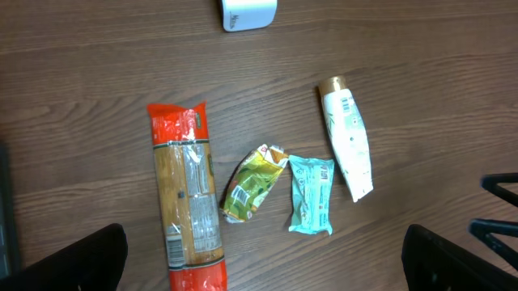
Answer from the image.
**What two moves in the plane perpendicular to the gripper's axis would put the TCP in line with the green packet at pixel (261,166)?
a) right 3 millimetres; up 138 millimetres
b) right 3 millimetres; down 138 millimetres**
b)

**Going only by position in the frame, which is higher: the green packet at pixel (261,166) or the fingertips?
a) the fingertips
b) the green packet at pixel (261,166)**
b)

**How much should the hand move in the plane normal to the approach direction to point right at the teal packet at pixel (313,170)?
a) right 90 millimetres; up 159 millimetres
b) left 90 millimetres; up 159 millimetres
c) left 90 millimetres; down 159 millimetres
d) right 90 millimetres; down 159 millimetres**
d)

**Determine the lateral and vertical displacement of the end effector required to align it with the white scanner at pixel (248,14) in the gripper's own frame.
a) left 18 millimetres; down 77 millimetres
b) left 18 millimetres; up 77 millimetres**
b)

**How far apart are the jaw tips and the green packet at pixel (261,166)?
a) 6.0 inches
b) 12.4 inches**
b)

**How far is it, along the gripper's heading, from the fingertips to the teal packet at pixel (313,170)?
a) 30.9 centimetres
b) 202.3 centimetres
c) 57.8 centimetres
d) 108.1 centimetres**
a)

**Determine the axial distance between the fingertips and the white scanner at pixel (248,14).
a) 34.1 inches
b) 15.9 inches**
b)

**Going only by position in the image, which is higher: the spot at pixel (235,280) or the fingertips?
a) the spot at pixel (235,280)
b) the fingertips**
b)

